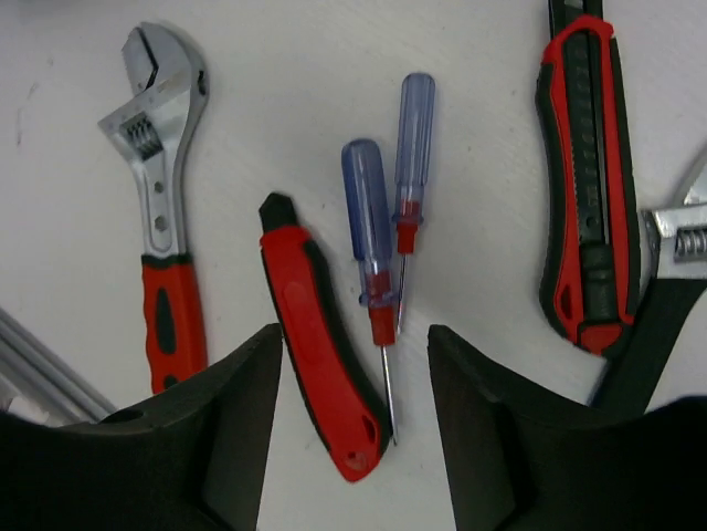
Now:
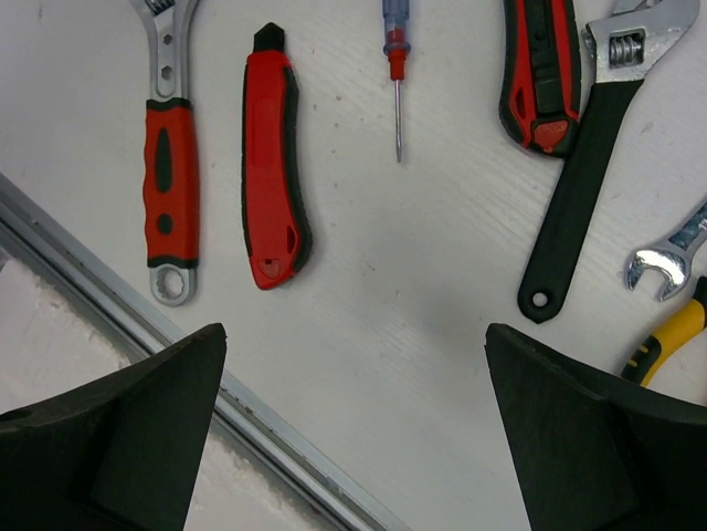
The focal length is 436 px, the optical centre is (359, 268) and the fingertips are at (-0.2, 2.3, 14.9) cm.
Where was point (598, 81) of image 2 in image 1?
[659, 276]
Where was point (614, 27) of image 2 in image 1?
[684, 219]
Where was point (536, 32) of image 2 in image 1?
[588, 218]
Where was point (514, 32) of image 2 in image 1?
[561, 216]
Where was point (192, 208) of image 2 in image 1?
[200, 368]
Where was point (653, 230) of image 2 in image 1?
out of view
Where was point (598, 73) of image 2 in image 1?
[660, 268]
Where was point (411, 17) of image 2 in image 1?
[429, 177]
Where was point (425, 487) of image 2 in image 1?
out of view
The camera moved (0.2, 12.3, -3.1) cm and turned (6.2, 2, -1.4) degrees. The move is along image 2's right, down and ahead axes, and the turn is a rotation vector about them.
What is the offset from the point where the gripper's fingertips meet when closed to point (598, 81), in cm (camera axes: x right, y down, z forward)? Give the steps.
Same point in image 1: (659, 276)
Lens distortion: small
Corrected for the turn = (659, 276) rotated by (-6.2, -2, 1.4) degrees = (639, 330)
Shift in y = 330 - 81 = 249 px
Pixels from centre = 330 - 268 = 62 px
Depth = (focal length * move down - pixels from centre * move ahead) / shift = (436 * 12.3 - 62 * (-3.1)) / 249 = (5362.8 - (-192.2)) / 249 = 5555 / 249 = 22.3 cm
Right of the camera ~ 12.4 cm
Down from the camera ~ -9.7 cm
From the fingertips = (right, down, depth) - fingertips = (12.4, -9.7, 22.3) - (-0.2, 2.3, 14.9) = (12.6, -12.0, 7.4) cm
Between the fingers? no
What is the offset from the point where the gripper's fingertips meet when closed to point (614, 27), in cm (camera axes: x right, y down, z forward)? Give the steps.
Same point in image 1: (684, 219)
Lens distortion: small
Corrected for the turn = (684, 219) rotated by (-6.2, -2, 1.4) degrees = (660, 275)
Shift in y = 275 - 27 = 248 px
Pixels from centre = 275 - 268 = 7 px
Depth = (focal length * move down - pixels from centre * move ahead) / shift = (436 * 12.3 - 7 * (-3.1)) / 248 = (5362.8 - (-21.7)) / 248 = 5384.5 / 248 = 21.7 cm
Right of the camera ~ 12.9 cm
Down from the camera ~ -12.2 cm
From the fingertips = (right, down, depth) - fingertips = (12.9, -12.2, 21.7) - (-0.2, 2.3, 14.9) = (13.1, -14.5, 6.8) cm
Between the fingers? no
